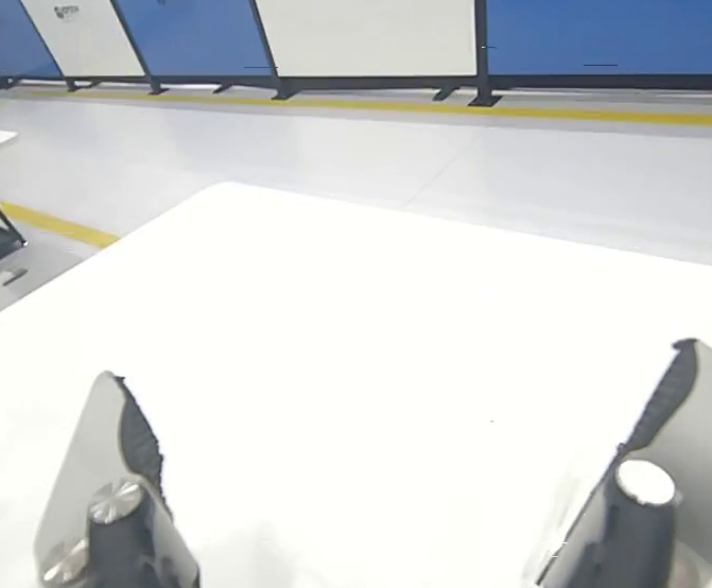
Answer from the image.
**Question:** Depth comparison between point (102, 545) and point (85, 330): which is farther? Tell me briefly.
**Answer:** Point (85, 330).

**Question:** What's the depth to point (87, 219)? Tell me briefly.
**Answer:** 2.35 m.

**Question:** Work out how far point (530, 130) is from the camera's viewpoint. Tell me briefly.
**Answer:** Looks like 1.90 m.

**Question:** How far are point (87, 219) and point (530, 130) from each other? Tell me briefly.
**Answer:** 1.98 m or so.

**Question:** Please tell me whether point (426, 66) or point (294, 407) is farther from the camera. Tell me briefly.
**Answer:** Point (426, 66) is farther.

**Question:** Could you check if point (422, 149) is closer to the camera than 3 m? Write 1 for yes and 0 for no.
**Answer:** 1

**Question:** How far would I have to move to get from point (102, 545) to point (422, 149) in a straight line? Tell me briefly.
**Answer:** It's about 2.06 m.

